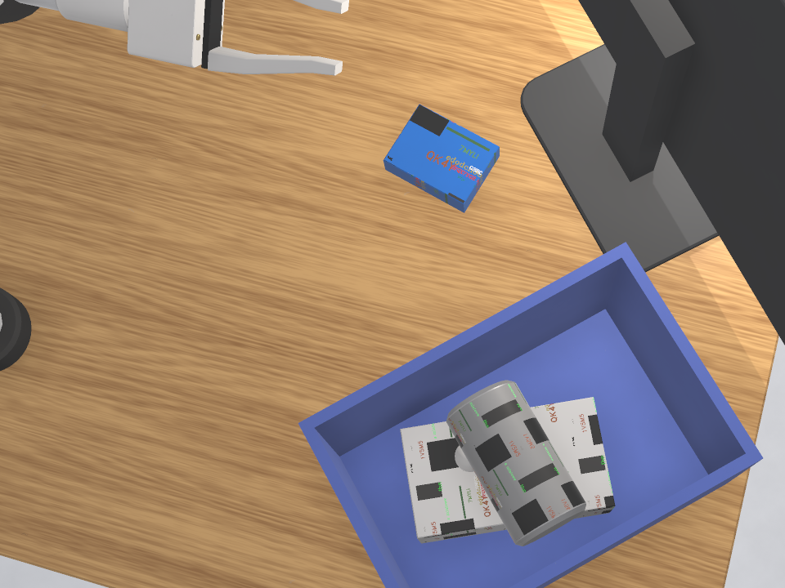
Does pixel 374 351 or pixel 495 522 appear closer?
pixel 495 522

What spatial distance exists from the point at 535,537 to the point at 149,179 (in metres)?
0.53

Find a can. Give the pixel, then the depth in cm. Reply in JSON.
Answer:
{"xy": [515, 462], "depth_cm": 102.2}

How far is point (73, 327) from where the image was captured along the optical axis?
1.24 metres

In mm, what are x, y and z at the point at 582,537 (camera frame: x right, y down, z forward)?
(168, 216, 1146)

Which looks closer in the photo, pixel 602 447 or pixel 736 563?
pixel 602 447

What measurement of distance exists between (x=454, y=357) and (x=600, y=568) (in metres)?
0.25

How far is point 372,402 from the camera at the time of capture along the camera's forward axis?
104.6 centimetres

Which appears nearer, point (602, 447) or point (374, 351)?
point (602, 447)

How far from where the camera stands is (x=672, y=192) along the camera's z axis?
3.984ft

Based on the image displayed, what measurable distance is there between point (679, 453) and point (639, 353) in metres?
0.10

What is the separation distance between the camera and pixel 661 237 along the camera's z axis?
1.20 metres

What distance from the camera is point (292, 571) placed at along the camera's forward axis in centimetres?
116.1

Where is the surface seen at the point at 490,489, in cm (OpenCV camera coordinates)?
(7.8, 15.7, 103.7)

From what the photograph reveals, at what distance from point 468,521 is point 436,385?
119 mm

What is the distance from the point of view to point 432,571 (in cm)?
114.9

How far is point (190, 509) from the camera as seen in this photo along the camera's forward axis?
1183 millimetres

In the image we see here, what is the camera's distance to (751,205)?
101.6 centimetres
